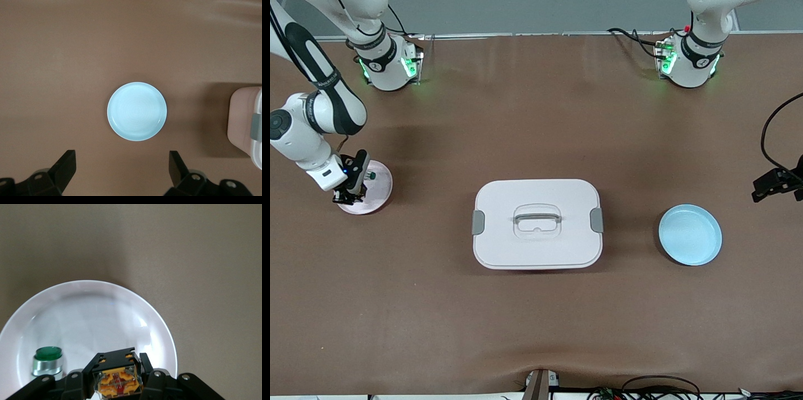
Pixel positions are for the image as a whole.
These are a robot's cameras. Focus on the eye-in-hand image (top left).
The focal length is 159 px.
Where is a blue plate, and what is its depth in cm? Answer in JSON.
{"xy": [137, 111], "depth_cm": 50.8}
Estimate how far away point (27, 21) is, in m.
0.470
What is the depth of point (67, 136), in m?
0.507
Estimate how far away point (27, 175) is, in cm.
51.0
